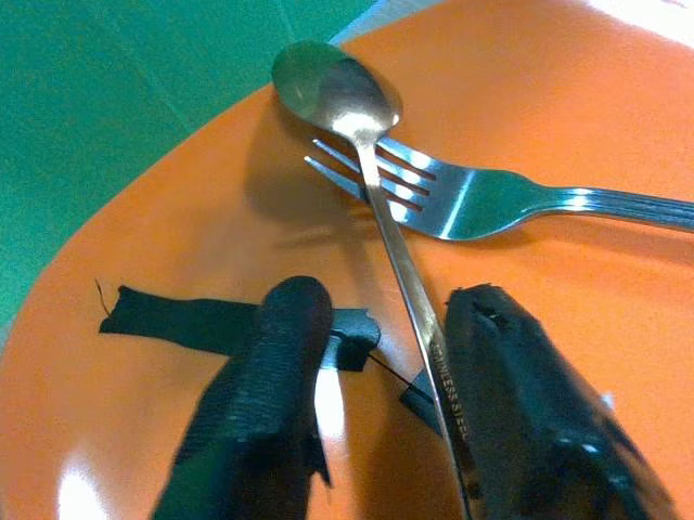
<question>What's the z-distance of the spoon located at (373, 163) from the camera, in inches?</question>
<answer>Roughly 5.1 in from the viewpoint.</answer>
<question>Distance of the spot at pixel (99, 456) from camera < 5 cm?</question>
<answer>No</answer>
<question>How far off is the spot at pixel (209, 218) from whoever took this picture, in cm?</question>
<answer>It's about 14.7 cm away.</answer>
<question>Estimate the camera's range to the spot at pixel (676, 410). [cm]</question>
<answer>I'd say 9.4 cm.</answer>
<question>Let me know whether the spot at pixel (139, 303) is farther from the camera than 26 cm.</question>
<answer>No</answer>
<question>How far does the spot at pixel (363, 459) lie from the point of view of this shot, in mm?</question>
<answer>The spot at pixel (363, 459) sits about 102 mm away.</answer>
